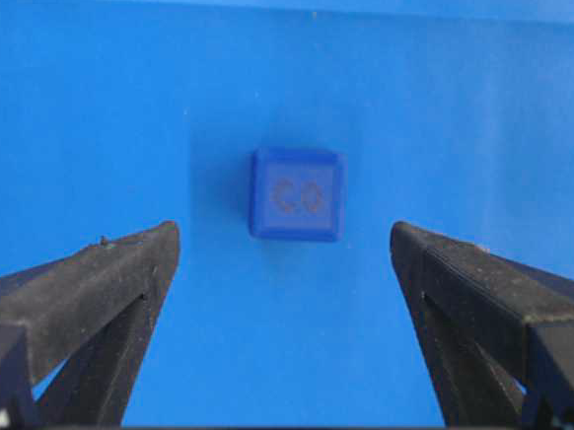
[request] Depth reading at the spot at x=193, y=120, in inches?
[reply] about 11.8 inches
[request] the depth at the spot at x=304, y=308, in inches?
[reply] about 12.3 inches
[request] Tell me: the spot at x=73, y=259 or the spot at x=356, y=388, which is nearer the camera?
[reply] the spot at x=73, y=259
